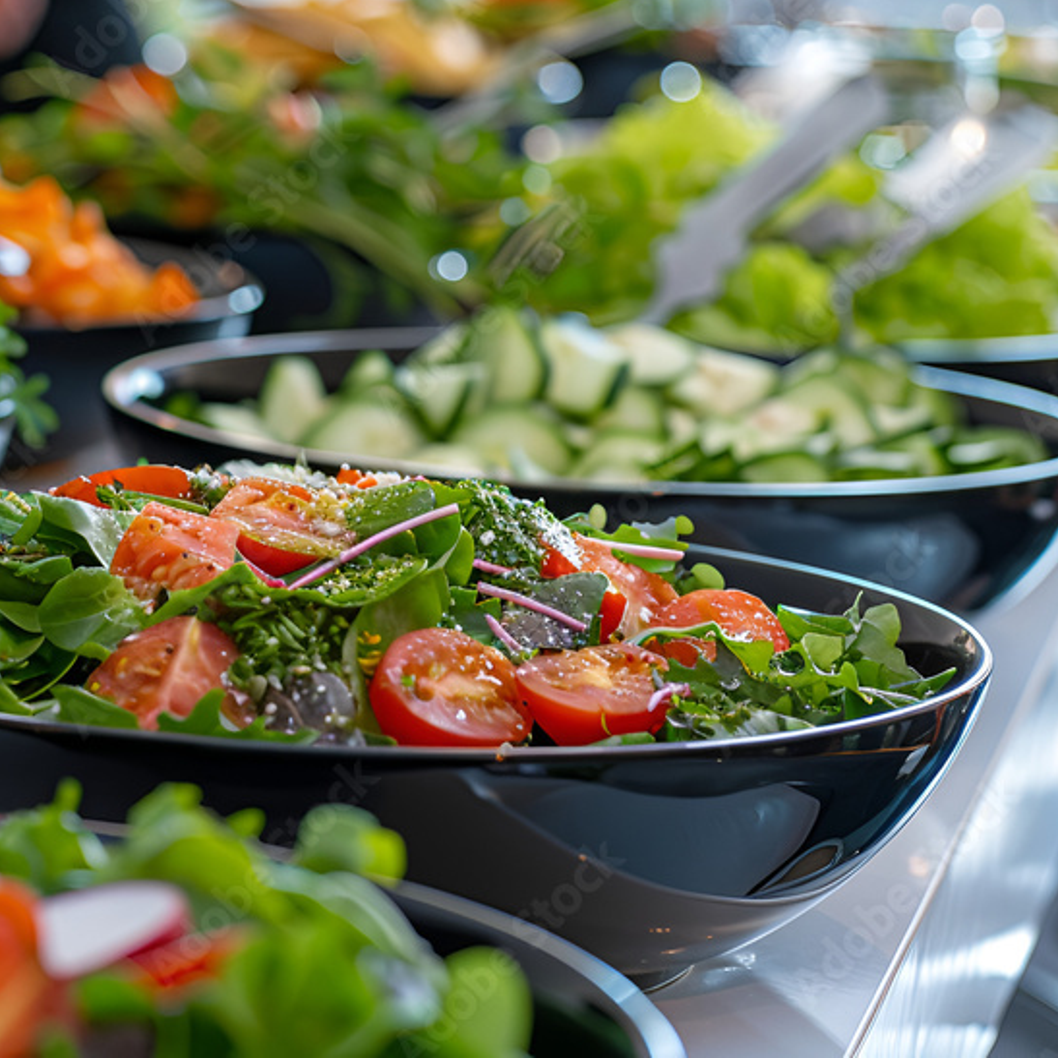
(1) Work out how far the small salad bowl @ (455, 811) is from the camera's viewpoint.
Solution: 595 mm
(2) Is the distance from the camera to the radish slice @ (109, 925) greater than the distance to the tomato slice @ (592, 693)?
Solution: no
(3) how far is it the spot at (55, 629) to the small salad bowl @ (455, 811)
Solution: 115 mm
(4) How far is it from the radish slice @ (109, 925) over to the tomato slice @ (592, 693)?
Solution: 204 mm
